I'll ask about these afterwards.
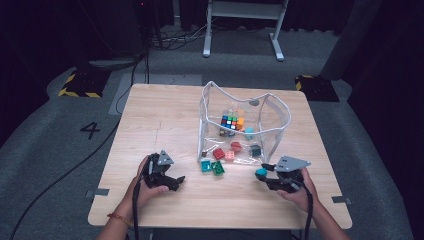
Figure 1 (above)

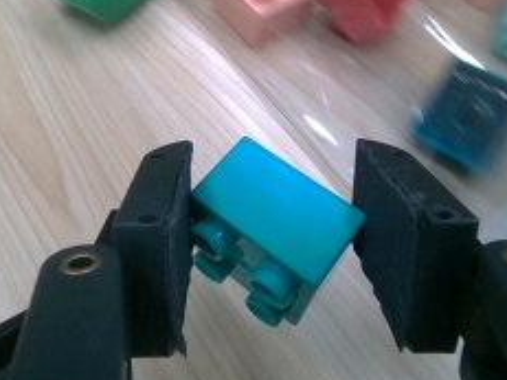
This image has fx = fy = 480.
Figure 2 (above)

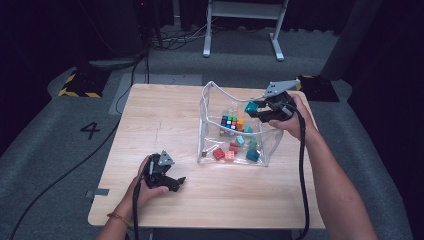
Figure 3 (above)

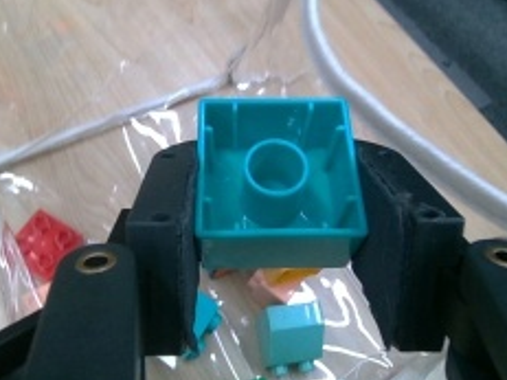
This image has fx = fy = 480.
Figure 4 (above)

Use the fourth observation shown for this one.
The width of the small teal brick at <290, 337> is 4 cm.
